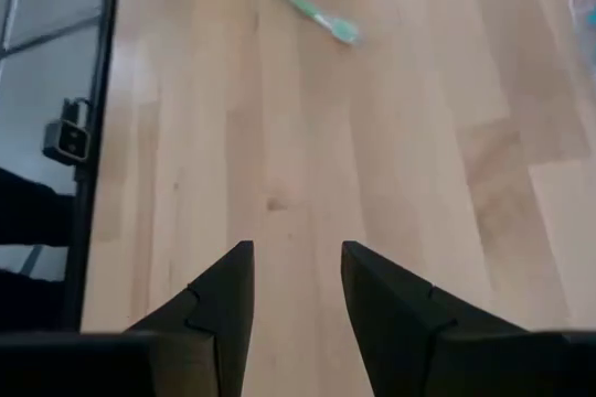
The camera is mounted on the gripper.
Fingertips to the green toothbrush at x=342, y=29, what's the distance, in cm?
35.8

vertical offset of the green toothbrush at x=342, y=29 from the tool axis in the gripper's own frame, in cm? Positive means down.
-9.0

